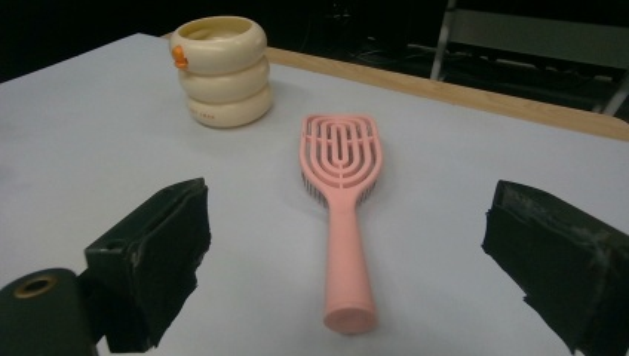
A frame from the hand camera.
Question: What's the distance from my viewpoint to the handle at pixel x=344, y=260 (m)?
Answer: Roughly 0.206 m.

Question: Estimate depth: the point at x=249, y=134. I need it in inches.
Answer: Roughly 14.4 in.

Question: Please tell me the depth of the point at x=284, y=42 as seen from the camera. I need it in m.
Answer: Roughly 1.504 m.

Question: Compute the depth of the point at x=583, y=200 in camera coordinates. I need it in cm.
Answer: Roughly 27.7 cm.

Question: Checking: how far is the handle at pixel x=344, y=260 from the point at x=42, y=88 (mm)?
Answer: Roughly 518 mm.

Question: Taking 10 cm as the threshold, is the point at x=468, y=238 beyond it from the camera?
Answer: Yes.

